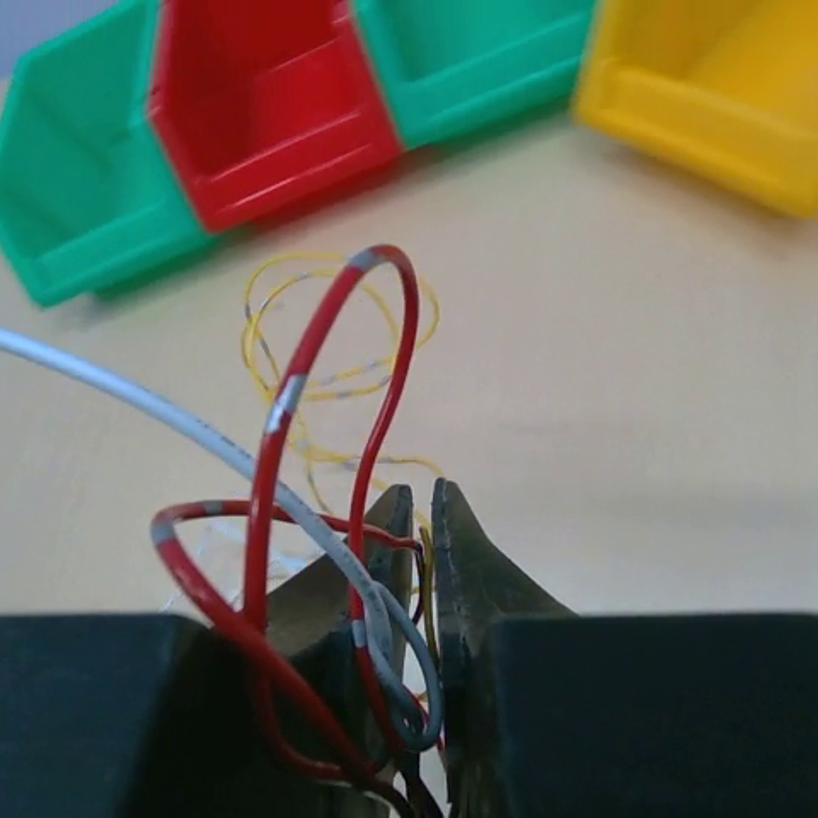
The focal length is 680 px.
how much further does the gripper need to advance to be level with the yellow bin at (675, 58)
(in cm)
24.7 cm
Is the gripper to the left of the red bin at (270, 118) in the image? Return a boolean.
False
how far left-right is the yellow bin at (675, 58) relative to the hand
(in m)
Right: 0.114 m
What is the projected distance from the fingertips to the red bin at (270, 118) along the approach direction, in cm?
35.0 cm
